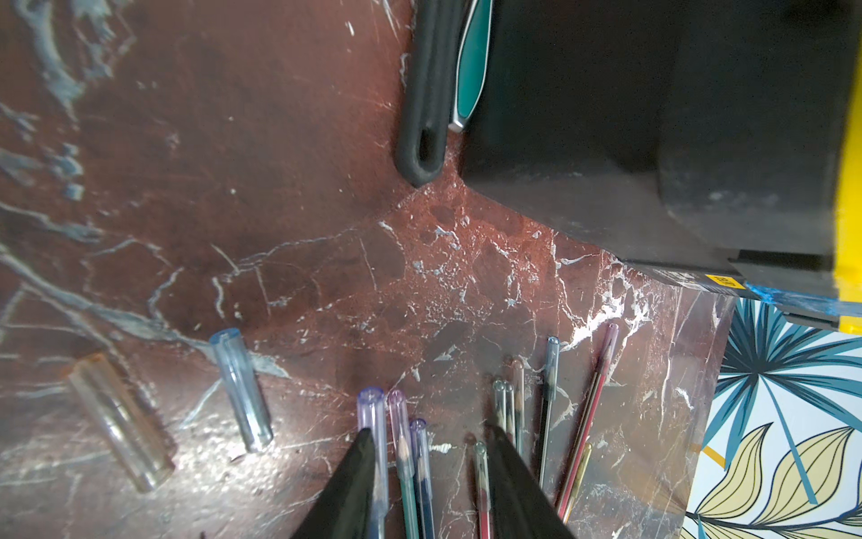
Aiming the tool tip at the green-and-black tool handle seen at (470,60) without moving forward requires 1 in right and 4 in up.
Only counting the approach direction, the green-and-black tool handle seen at (470,60) is forward of the fingertip plane by 5 in.
